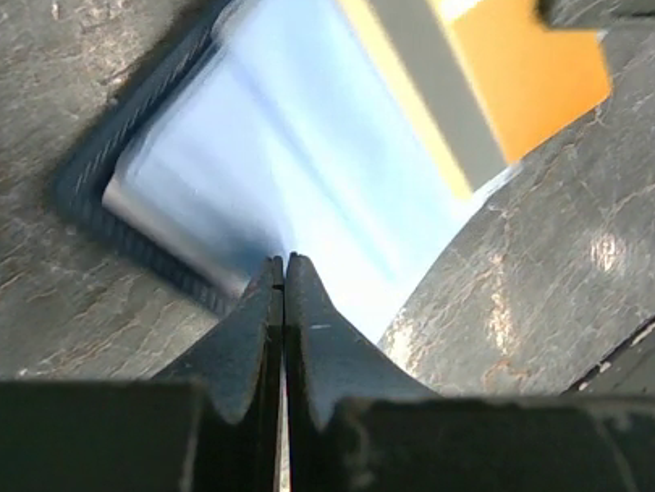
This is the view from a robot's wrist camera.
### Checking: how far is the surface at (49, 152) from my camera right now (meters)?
0.121

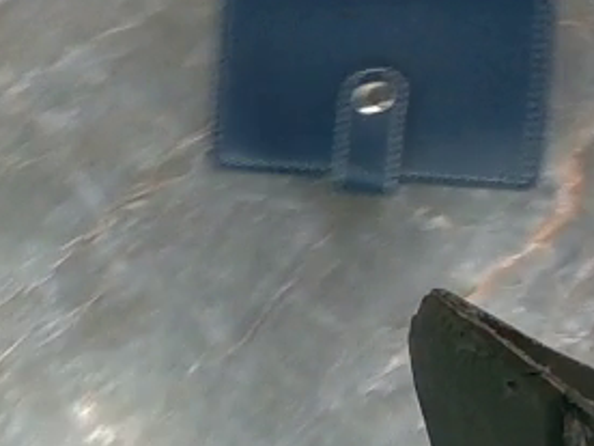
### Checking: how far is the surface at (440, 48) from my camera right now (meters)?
0.271

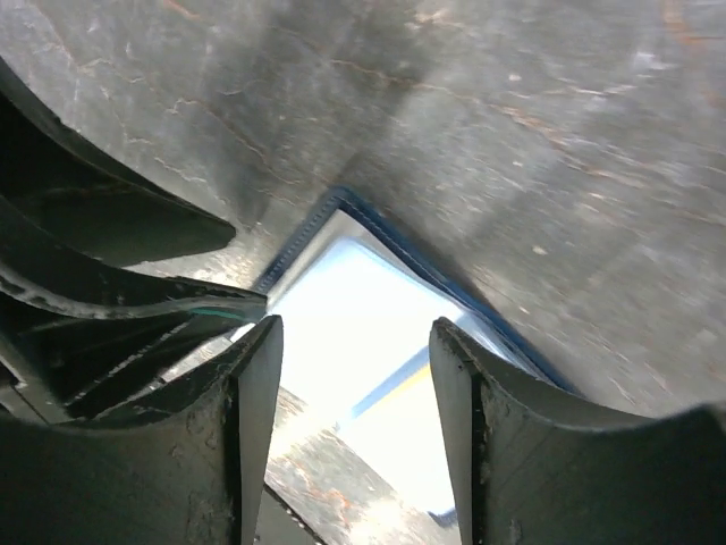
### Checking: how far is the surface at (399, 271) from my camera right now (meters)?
0.193

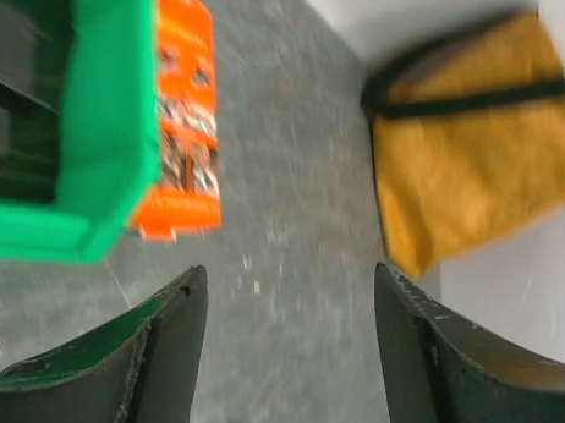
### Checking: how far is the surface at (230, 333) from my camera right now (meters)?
0.382

